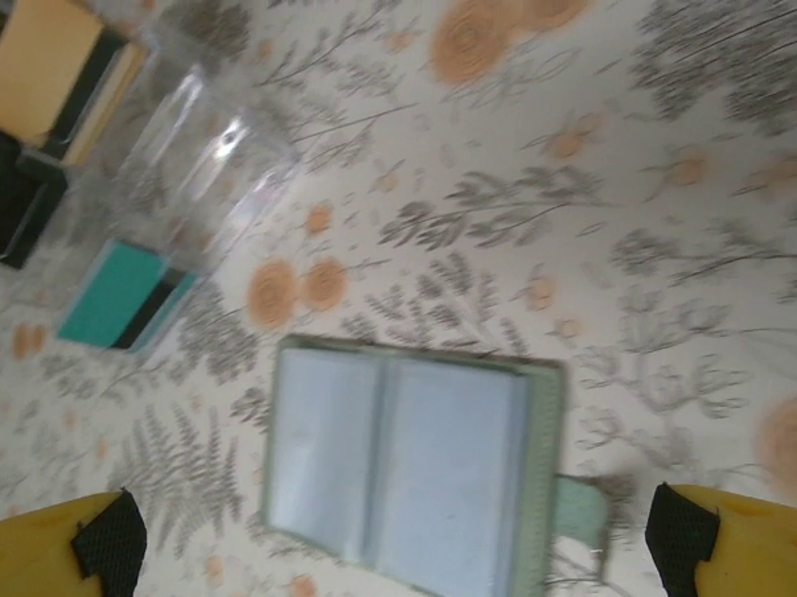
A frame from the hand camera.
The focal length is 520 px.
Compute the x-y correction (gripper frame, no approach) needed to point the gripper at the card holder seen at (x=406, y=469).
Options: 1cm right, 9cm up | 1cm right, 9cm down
1cm right, 9cm down

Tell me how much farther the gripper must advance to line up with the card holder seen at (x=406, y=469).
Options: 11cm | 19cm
11cm

